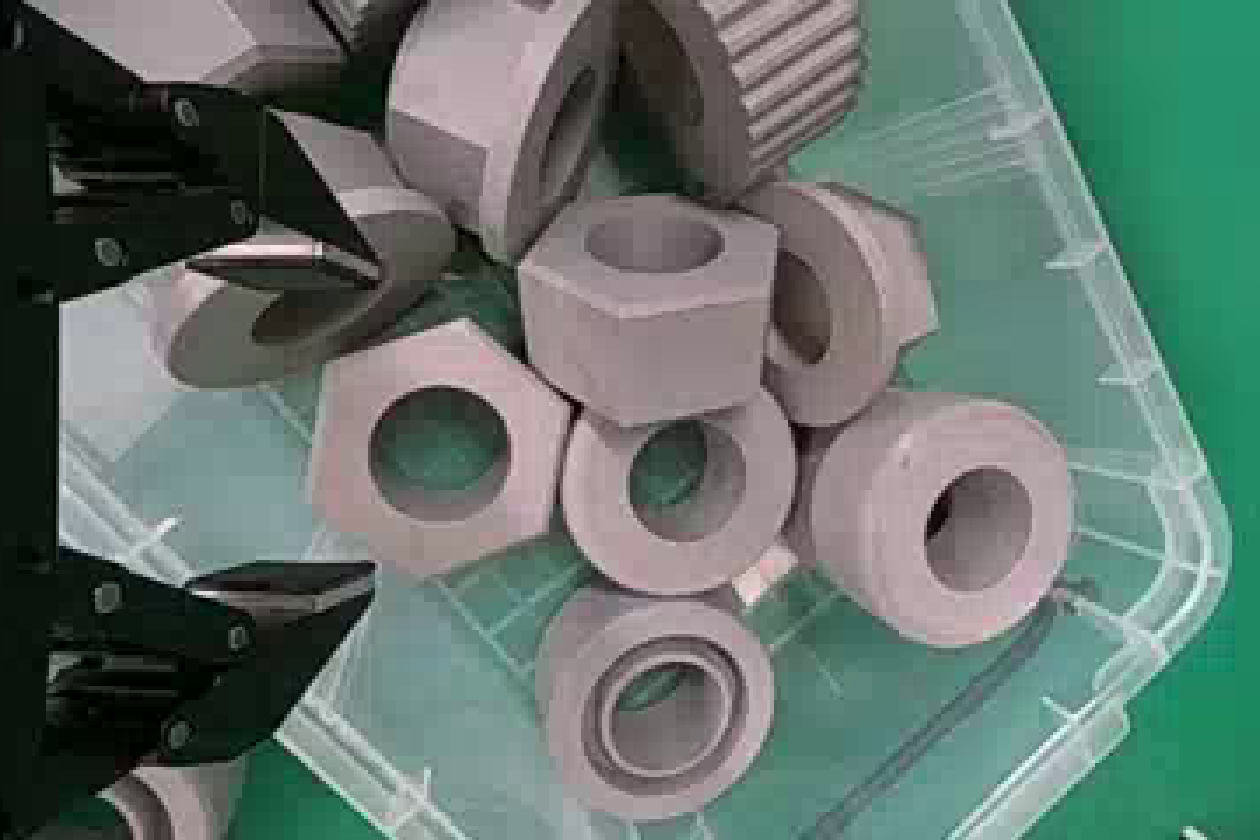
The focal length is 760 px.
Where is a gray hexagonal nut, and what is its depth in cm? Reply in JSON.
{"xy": [666, 323], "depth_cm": 23.9}
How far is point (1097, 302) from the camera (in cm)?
24.9
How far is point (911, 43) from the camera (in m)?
0.243
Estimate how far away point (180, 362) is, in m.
0.226
